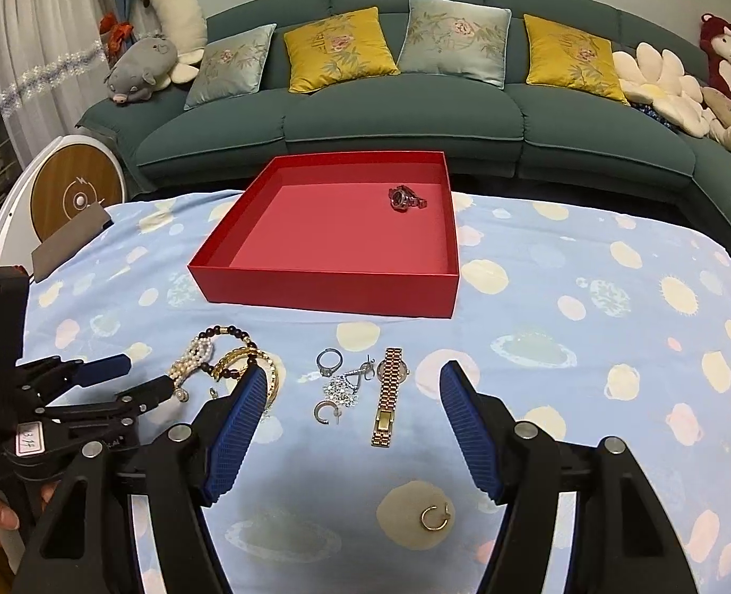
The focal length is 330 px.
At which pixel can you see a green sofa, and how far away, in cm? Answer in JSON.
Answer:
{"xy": [404, 111], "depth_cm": 79.3}

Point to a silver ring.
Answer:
[329,360]

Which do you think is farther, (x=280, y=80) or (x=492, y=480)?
(x=280, y=80)

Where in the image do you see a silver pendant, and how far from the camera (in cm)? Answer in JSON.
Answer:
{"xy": [343, 387], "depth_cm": 23.4}

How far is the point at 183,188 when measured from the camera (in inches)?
51.15

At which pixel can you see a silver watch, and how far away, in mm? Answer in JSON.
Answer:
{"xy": [406, 198], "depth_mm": 374}

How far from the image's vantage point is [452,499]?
0.169 meters

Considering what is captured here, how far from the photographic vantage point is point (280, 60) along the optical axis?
111.1 centimetres

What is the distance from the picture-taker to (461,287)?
0.290 m

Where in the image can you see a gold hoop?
(435, 516)

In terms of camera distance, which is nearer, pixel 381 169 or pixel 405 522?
pixel 405 522

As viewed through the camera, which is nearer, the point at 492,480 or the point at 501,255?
the point at 492,480

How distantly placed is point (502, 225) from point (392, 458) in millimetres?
280

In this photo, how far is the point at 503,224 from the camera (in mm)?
347

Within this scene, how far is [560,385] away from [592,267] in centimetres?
15.7

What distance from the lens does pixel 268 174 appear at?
16.13 inches

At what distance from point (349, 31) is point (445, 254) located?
1.188 m

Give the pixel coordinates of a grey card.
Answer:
[67, 246]

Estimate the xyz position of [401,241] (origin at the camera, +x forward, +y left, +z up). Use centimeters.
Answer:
(34.5, -3.8, 5.9)

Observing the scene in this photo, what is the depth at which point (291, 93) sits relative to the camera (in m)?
1.028

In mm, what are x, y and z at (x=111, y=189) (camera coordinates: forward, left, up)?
(966, 1020, 419)

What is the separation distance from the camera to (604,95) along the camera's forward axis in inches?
30.61

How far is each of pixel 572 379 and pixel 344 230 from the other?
278mm
